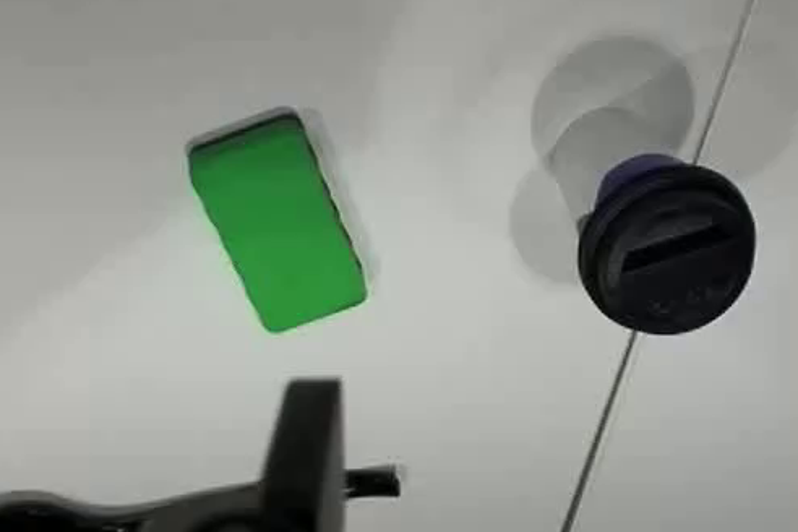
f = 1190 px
Question: What's the grasp width for the black lid?
Options: 4 centimeters | 14 centimeters | 8 centimeters
Answer: 8 centimeters

